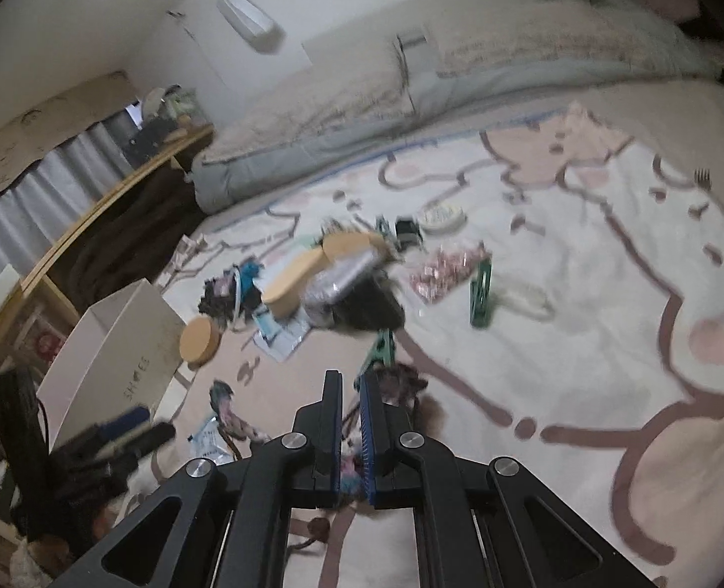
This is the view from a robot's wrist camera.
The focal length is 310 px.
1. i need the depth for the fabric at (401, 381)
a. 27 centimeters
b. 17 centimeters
b.
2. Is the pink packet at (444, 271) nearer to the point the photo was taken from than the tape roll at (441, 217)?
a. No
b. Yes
b.
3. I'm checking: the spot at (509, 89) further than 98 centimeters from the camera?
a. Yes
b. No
b.
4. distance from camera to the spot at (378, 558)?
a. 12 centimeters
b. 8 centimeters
a.
